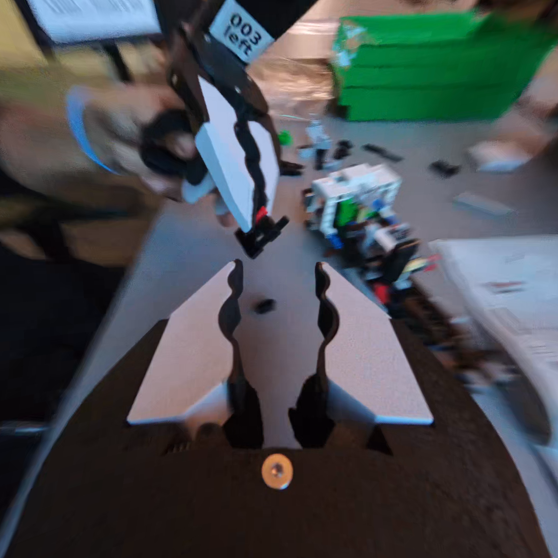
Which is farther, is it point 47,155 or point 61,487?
point 47,155

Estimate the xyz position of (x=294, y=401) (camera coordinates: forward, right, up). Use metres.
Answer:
(0.177, 0.011, -0.086)

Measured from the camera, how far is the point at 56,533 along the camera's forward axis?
0.142 ft

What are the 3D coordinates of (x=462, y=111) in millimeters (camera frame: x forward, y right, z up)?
(448, 309, 278)

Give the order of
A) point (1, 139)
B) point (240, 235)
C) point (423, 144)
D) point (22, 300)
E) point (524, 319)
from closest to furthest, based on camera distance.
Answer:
point (240, 235) < point (524, 319) < point (22, 300) < point (1, 139) < point (423, 144)

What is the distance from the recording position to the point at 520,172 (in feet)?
1.172

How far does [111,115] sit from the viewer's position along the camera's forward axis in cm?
20.8

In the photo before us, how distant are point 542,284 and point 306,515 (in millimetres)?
306

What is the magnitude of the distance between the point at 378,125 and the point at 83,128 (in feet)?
1.392

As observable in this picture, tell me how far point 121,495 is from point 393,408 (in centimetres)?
5.9

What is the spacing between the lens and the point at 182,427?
0.200 ft

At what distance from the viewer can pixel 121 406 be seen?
6.4 centimetres

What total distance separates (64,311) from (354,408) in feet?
1.206

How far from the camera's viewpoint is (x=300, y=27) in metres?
0.815

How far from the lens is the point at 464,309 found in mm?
223

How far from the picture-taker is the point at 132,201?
409mm

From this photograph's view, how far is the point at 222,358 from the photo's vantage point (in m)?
0.077

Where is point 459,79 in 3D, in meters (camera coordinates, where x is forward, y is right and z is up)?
(0.411, 0.276, 0.301)

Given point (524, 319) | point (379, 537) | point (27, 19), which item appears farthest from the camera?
point (27, 19)

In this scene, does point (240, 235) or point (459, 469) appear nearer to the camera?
point (459, 469)

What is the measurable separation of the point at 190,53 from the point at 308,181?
20.1 cm

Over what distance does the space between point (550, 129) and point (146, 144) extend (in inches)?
23.98

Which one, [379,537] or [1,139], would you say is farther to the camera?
[1,139]
